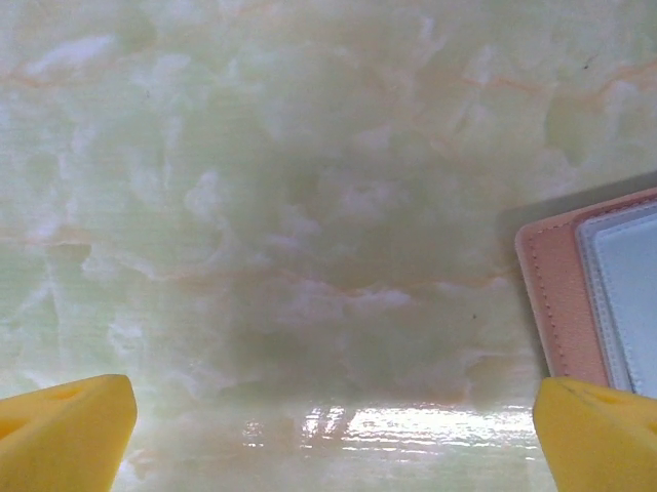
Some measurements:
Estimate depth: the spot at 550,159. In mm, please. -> 119mm
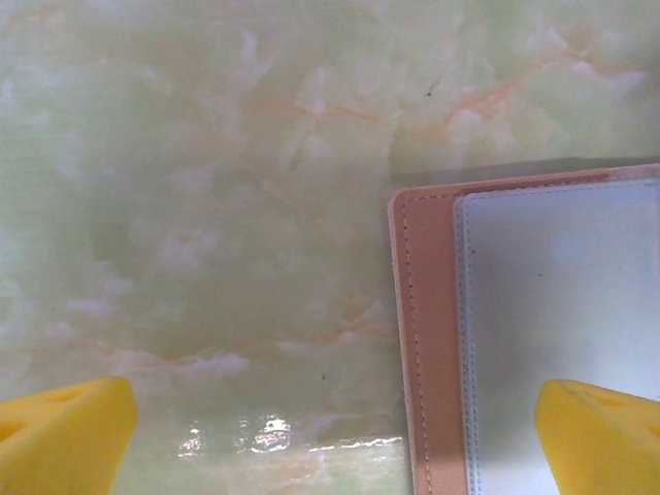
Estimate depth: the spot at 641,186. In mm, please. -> 104mm
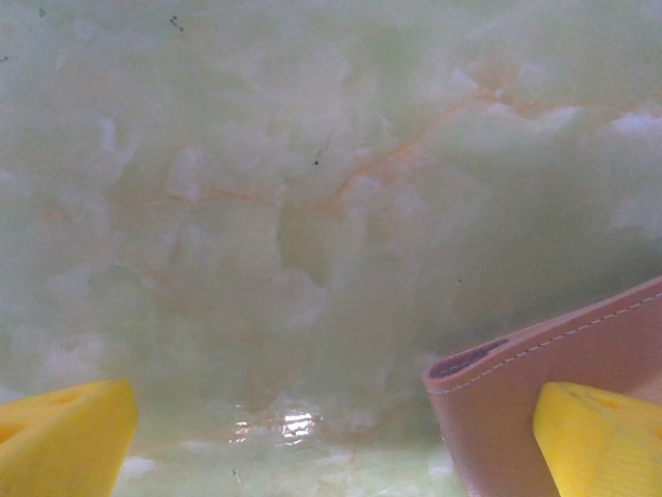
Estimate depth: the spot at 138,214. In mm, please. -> 94mm
